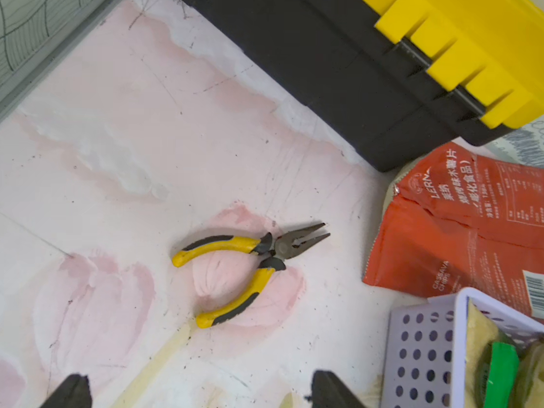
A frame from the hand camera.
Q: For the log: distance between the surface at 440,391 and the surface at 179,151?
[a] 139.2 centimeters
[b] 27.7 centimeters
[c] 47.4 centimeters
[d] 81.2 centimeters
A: [b] 27.7 centimeters
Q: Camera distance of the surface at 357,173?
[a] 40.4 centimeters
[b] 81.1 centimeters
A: [a] 40.4 centimeters
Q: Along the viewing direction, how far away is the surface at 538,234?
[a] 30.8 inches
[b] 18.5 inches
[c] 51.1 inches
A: [b] 18.5 inches
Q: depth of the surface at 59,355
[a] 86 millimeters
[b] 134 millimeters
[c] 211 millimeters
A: [c] 211 millimeters
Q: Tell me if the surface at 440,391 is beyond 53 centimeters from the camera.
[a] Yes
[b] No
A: [b] No
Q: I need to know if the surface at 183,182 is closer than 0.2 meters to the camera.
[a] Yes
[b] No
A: [b] No
